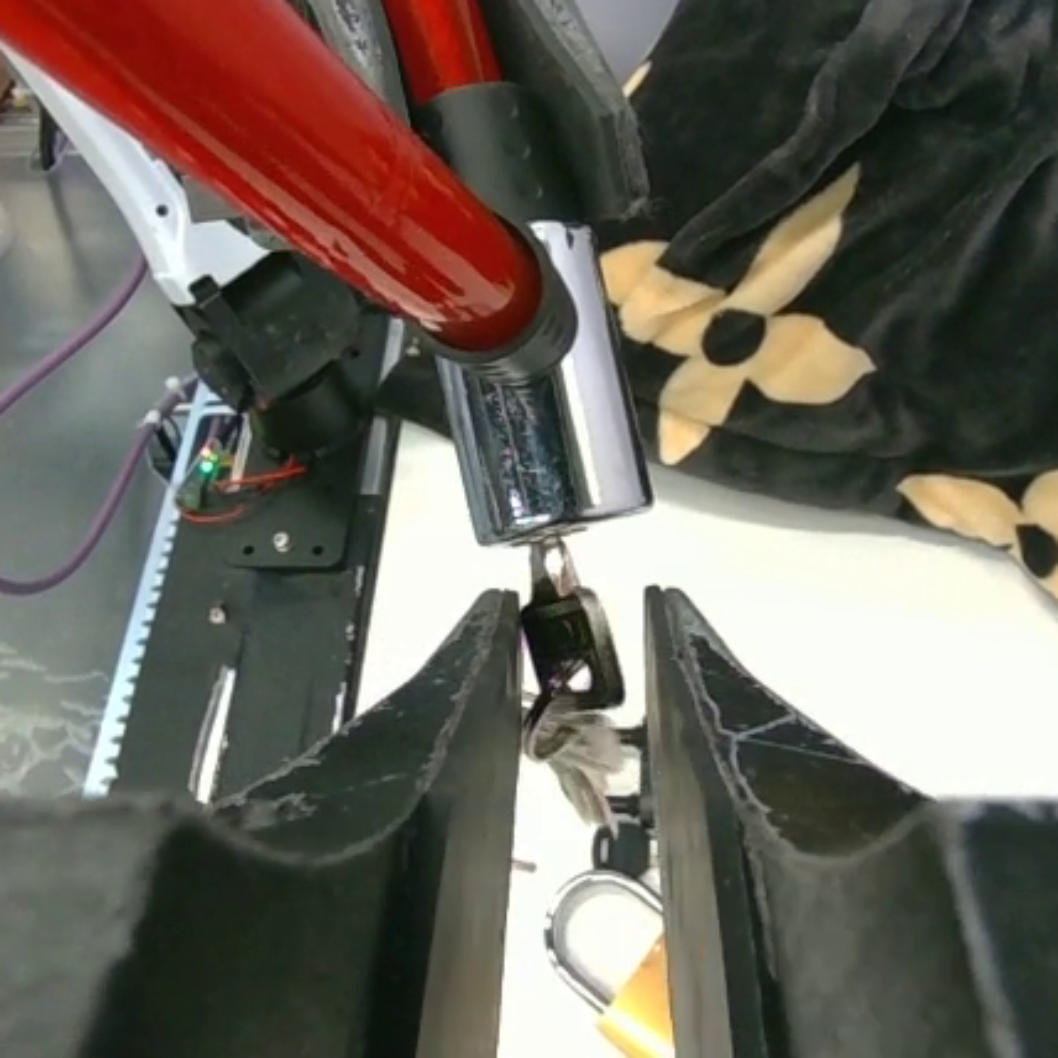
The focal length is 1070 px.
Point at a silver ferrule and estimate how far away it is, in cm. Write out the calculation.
Pixel: (545, 428)
Opposite edges: (446, 400), (618, 362)
Apparent size = √((618 − 446)² + (400 − 362)²) = 176 px
True size ≈ 2.3 cm
Distance = focal length × true size / apparent size = 1070 × 2.3 / 176 = 14.0 cm
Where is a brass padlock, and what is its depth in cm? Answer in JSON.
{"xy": [634, 1009], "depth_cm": 46.0}
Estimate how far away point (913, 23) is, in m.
0.476
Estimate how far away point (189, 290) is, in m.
0.506
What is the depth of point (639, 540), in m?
0.601
